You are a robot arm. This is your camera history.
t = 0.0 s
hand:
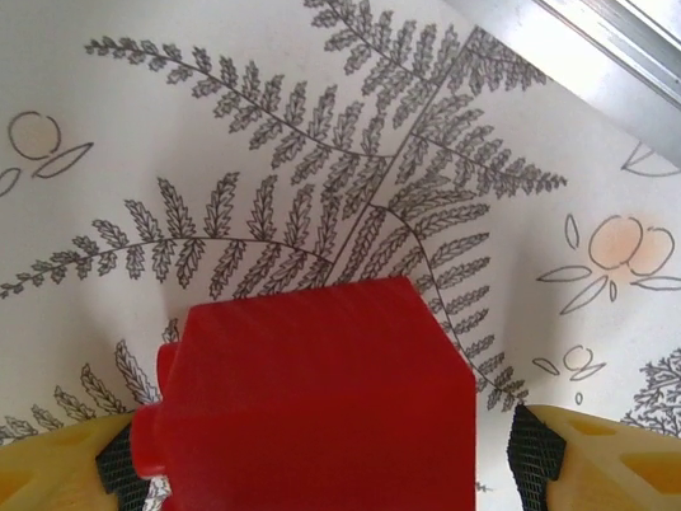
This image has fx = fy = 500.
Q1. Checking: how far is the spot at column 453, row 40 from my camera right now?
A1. 7.6 cm.

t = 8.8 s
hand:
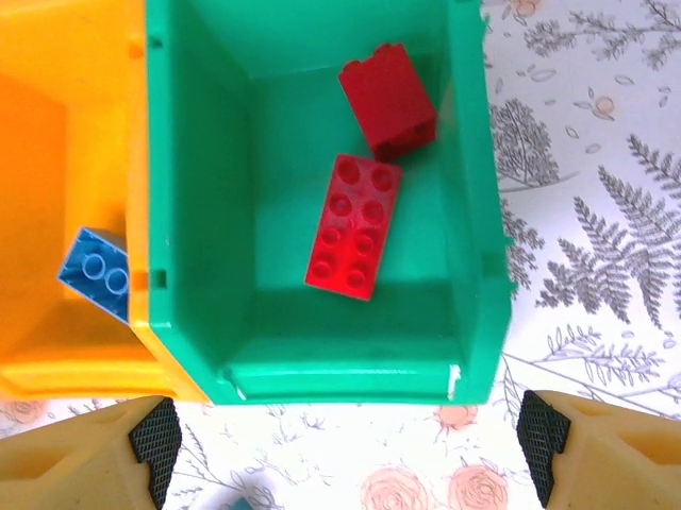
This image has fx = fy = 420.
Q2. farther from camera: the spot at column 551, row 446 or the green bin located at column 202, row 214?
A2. The green bin located at column 202, row 214.

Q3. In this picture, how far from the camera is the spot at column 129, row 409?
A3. 8.2 cm.

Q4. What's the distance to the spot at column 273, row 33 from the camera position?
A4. 19.0 cm.

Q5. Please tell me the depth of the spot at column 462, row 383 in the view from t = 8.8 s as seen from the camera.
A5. 16.0 cm.

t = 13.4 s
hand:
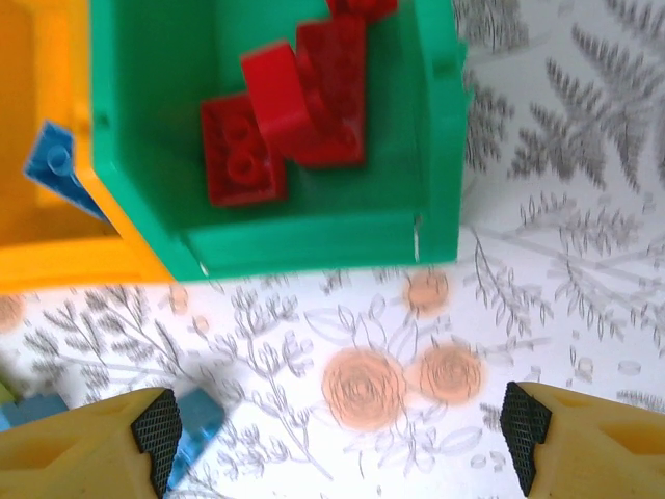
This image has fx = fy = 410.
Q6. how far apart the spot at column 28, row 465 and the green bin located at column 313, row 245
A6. 11.0 cm.

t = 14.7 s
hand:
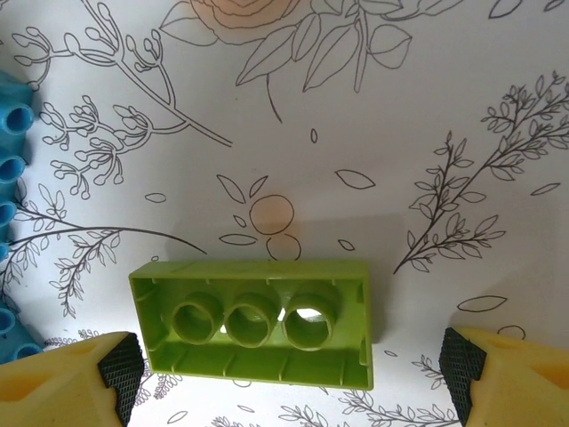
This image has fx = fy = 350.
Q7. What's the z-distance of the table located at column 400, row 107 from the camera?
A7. 8.1 cm.

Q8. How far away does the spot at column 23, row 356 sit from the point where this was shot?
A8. 12.9 cm.

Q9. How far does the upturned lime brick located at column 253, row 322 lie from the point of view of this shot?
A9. 9.8 cm.

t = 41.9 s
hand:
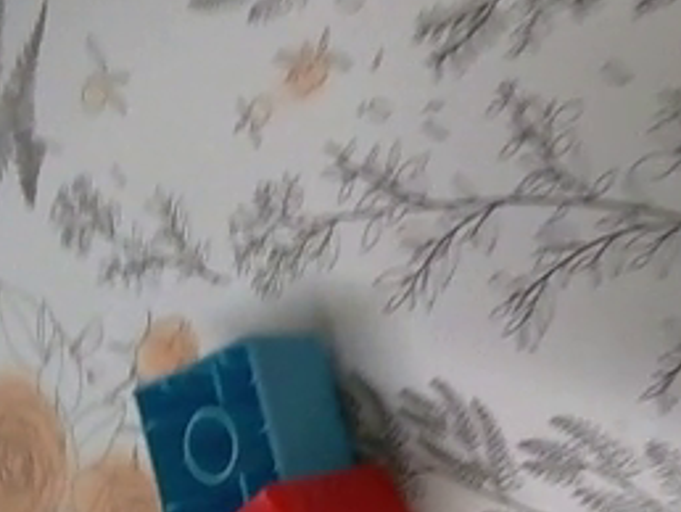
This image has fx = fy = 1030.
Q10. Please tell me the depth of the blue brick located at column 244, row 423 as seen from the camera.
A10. 19.1 cm.

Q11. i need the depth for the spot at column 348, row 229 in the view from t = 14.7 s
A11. 9.1 cm.

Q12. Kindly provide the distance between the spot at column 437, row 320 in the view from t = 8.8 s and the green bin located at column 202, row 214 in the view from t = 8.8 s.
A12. 11.8 cm.

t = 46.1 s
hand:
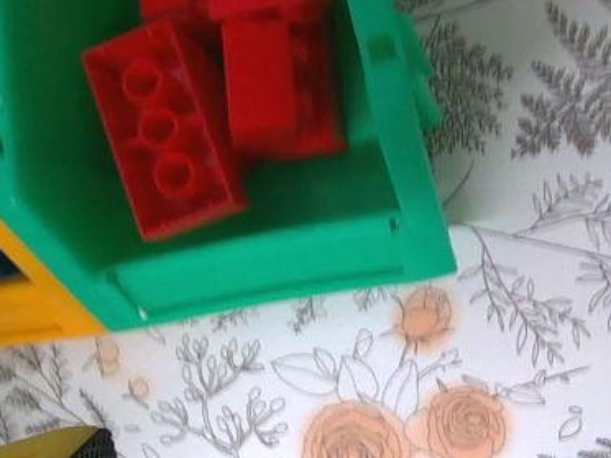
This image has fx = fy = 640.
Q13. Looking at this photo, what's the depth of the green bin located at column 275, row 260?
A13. 19.7 cm.

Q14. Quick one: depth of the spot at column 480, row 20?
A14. 22.0 cm.

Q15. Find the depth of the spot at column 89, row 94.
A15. 22.5 cm.

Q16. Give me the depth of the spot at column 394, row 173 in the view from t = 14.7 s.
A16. 8.5 cm.

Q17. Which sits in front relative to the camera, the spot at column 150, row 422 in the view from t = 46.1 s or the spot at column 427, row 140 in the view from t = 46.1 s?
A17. The spot at column 427, row 140 in the view from t = 46.1 s.

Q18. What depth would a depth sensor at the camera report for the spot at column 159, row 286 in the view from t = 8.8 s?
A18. 14.5 cm.

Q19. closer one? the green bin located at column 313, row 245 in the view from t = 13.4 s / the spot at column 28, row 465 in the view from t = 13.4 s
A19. The spot at column 28, row 465 in the view from t = 13.4 s.

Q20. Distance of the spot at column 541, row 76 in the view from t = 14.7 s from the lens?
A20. 7.3 cm.

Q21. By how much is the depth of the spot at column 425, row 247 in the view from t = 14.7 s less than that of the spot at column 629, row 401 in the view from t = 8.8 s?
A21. 9.8 cm.

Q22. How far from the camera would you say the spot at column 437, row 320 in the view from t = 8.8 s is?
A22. 20.1 cm.

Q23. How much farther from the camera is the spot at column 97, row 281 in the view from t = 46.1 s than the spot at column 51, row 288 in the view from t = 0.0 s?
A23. 12.8 cm.

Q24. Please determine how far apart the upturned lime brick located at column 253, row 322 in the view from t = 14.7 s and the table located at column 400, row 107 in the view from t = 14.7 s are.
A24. 6.8 cm.

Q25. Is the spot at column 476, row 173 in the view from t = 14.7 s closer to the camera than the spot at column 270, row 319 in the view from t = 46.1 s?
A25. Yes.

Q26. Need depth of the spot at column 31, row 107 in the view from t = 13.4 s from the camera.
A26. 23.7 cm.

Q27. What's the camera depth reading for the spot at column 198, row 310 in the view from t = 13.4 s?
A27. 21.3 cm.

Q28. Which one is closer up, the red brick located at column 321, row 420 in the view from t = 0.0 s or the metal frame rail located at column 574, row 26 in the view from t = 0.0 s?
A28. The red brick.

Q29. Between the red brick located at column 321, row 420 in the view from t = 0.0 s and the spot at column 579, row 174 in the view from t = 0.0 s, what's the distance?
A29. 6.2 cm.

